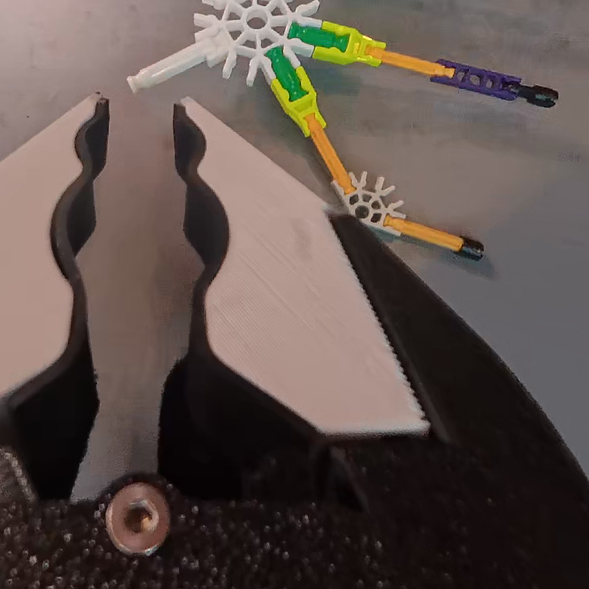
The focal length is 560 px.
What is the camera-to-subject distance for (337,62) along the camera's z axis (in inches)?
6.37

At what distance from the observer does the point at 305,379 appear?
76 mm

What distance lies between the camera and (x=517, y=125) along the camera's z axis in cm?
18.2

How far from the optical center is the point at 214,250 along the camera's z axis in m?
0.10

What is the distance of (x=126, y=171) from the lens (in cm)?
16.7

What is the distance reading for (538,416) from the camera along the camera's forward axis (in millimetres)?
80
